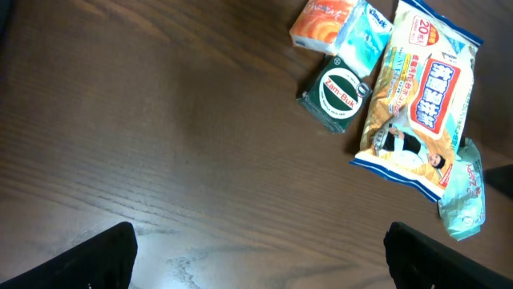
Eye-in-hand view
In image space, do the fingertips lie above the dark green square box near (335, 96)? Nope.
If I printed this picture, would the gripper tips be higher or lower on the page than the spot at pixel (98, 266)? The gripper tips are higher in the picture.
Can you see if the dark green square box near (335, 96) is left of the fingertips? nope
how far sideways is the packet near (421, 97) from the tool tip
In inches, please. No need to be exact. The side-to-side move that centers the gripper on the packet near (421, 97) is 7 inches to the right.
